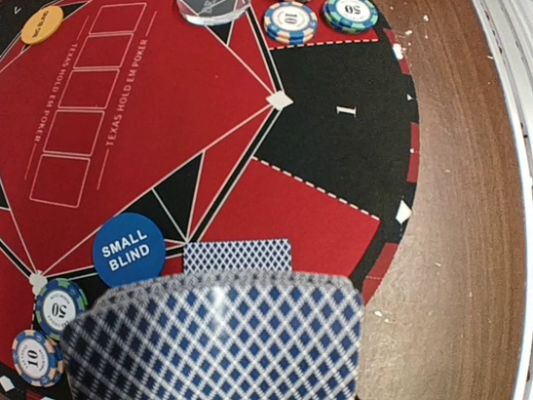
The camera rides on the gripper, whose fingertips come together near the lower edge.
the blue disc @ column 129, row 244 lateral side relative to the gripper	Left.
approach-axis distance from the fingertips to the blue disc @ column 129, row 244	4 in.
